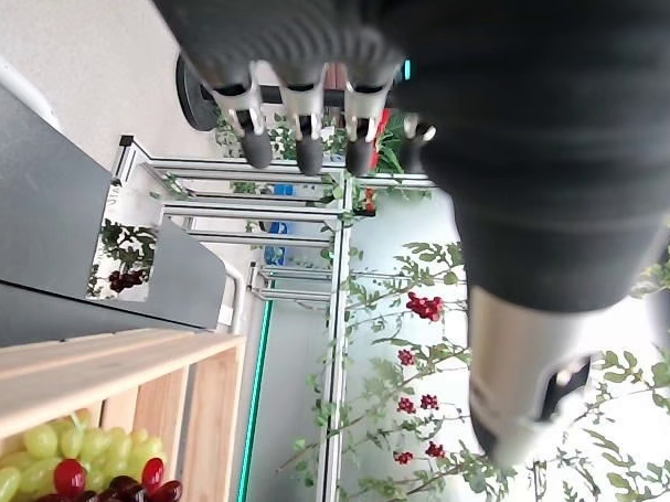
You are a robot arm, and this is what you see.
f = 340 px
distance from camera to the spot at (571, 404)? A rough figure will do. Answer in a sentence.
The camera sees the spot at (571, 404) at a depth of 0.07 m.

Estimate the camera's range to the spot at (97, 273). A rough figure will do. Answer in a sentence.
Measured from the camera, the spot at (97, 273) is 0.36 m away.

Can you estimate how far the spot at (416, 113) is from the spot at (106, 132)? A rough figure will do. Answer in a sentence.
Measured point to point, the spot at (106, 132) and the spot at (416, 113) are 1.04 m apart.

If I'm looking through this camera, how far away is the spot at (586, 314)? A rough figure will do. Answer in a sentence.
In this image, the depth of the spot at (586, 314) is roughly 0.06 m.

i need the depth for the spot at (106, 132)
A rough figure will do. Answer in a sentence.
The spot at (106, 132) is at a depth of 0.89 m.

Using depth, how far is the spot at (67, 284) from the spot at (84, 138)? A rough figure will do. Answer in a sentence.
The distance separating the spot at (67, 284) and the spot at (84, 138) is roughly 0.66 m.

